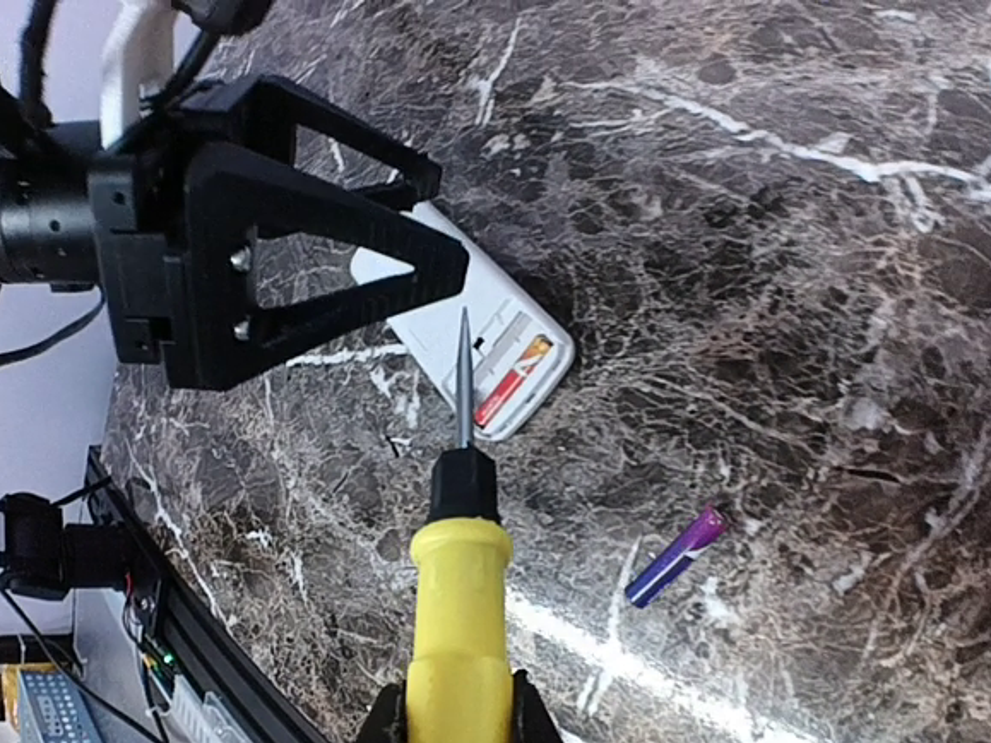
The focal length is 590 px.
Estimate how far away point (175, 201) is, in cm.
14.1
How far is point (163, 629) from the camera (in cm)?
44.2
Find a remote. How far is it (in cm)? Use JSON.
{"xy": [498, 343], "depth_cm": 22.8}
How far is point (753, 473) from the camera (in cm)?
17.4
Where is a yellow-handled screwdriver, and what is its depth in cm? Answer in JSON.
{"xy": [459, 642], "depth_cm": 8.5}
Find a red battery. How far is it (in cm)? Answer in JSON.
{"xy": [502, 386], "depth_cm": 22.7}
